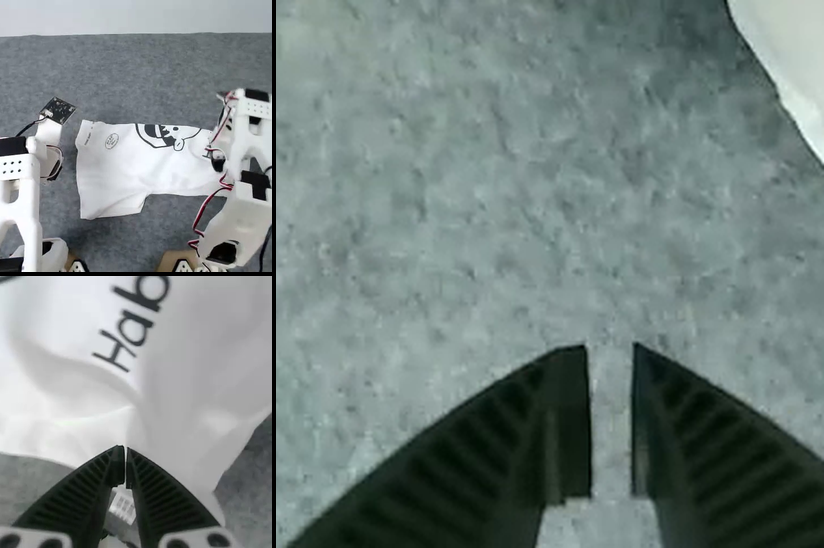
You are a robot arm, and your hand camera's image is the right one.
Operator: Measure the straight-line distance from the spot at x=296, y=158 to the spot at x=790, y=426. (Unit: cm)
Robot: 10.2 centimeters
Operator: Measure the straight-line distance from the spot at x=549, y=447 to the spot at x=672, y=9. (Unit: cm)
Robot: 8.0 centimeters
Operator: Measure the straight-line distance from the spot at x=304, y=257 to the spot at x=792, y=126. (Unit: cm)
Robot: 9.3 centimeters
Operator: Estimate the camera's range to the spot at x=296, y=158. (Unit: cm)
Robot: 18.1 centimeters
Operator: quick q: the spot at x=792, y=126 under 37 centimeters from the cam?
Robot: yes
